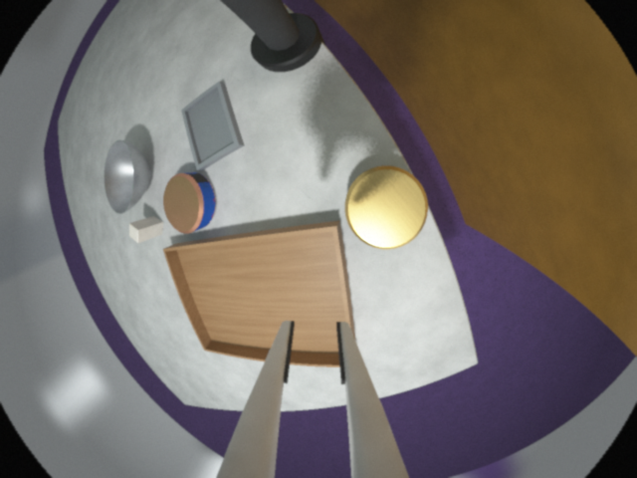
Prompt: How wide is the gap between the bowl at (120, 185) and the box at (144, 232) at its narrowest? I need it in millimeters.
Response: 20 millimetres

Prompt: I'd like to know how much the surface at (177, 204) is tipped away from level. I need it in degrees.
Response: 0 deg

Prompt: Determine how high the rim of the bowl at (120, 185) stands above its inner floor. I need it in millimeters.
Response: 56 millimetres

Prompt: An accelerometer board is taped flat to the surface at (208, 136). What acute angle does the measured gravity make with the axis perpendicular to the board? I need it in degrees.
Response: 0 deg

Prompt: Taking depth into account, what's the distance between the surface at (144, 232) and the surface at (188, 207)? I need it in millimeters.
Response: 116 millimetres

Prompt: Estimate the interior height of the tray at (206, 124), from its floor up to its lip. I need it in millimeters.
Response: 8 millimetres

